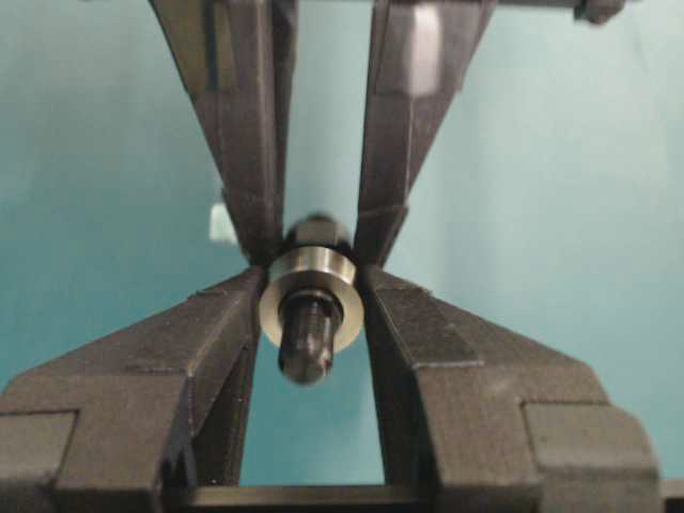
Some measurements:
Could you estimate how far the surface at (548, 16) is from the camera? Measure in centimetres. No need to be exact. Answer: Approx. 29cm.
distance camera the silver washer at pixel (283, 305)
Measure in centimetres. No need to be exact. Answer: Approx. 16cm.
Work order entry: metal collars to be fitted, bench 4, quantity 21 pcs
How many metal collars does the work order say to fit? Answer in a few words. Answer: 21 pcs
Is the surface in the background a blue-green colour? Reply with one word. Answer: Yes
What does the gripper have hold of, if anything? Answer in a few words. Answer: A round metal part with a dark rod
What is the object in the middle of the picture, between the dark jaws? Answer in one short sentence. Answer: It is a shiny metal ring or collar with a dark rod sticking out of it.
